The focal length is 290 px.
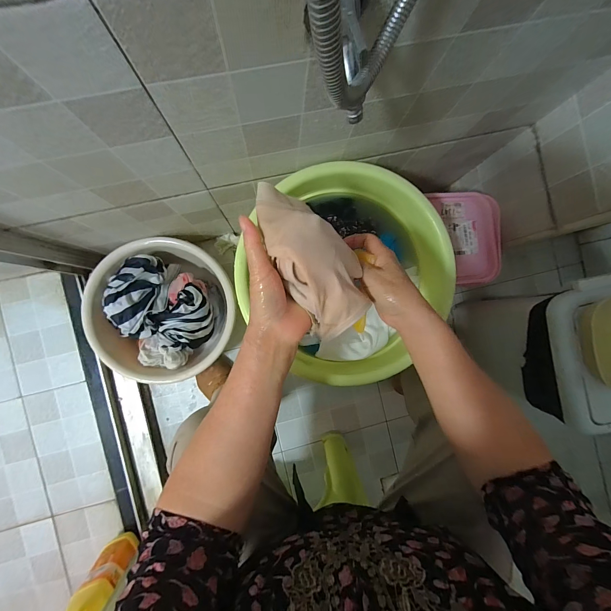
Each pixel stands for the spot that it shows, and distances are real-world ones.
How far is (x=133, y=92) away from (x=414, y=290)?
336mm

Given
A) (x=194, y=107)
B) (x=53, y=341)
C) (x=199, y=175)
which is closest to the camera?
(x=194, y=107)

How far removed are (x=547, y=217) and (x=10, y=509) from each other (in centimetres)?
134.9

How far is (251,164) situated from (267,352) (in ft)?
0.976

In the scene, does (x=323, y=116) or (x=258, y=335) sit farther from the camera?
(x=323, y=116)

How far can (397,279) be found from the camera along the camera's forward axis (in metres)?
0.327

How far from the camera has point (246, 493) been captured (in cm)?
28.1

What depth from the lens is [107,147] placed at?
1.056 ft

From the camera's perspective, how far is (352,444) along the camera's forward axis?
789mm

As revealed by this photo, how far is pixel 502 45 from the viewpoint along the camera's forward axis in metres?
0.310

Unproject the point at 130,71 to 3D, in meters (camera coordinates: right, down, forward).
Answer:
(-0.146, -0.194, 0.239)

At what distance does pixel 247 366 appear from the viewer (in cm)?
29.4

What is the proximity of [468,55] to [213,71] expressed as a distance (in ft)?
0.891

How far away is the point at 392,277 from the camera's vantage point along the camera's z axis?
328 mm

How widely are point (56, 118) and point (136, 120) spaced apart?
0.219 ft

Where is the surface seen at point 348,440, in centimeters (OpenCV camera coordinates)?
(11.8, 37.1, 78.8)

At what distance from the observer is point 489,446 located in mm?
303

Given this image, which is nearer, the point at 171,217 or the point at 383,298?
the point at 383,298

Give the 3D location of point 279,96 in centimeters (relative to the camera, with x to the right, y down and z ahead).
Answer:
(-2.8, -22.4, 30.7)

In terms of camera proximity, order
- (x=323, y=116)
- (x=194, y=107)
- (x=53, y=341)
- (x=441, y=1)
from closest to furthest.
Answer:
1. (x=441, y=1)
2. (x=194, y=107)
3. (x=323, y=116)
4. (x=53, y=341)

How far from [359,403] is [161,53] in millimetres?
778

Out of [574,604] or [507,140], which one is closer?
[574,604]

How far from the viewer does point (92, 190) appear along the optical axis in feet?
1.341
